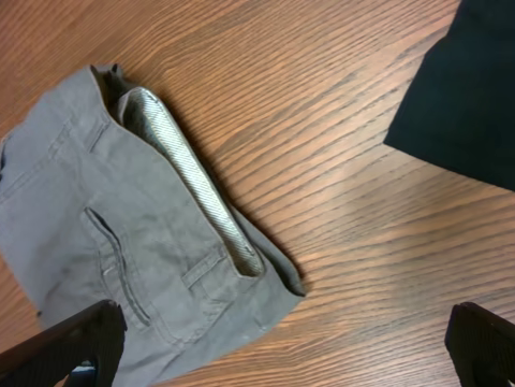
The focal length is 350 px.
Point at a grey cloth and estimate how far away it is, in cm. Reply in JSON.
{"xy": [113, 224], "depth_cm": 33.2}
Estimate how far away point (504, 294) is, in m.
0.25
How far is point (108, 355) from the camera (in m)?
0.09
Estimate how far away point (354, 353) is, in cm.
29.4
